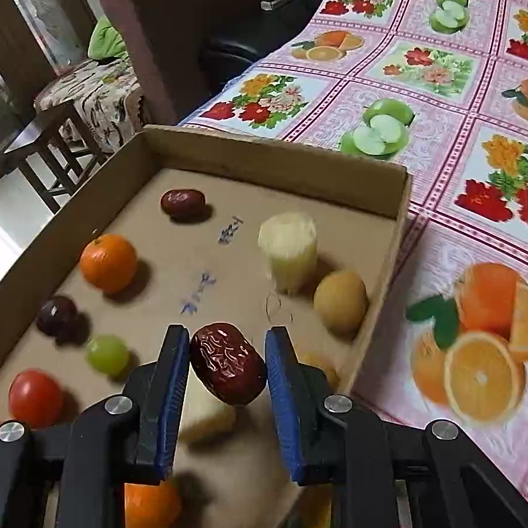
Prompt: Would carrying the dark red date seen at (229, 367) to the tangerine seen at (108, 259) move it farther from the camera or closer to the camera?
Response: farther

Prompt: Considering only the image's vertical axis, to reach the cardboard box seen at (203, 272), which way does the dark red date need to move?
Response: up

Prompt: For a robot that picked up the tangerine, which way would it carry it to reach the dark red date, left or right in the frame?
Response: right

Prompt: In relation to the tangerine, is the cardboard box seen at (203, 272) right or left in the image?
Response: right

Prompt: On the screen, which way vertically is the dark red date from the tangerine? Up or down?
Response: down

Prompt: Quick one: the dark red date wider than 1 centimetre?
Response: yep

Prompt: Okay, so there's the dark red date. Is the cardboard box seen at (203, 272) closer to the camera than that, or farther?
Response: farther

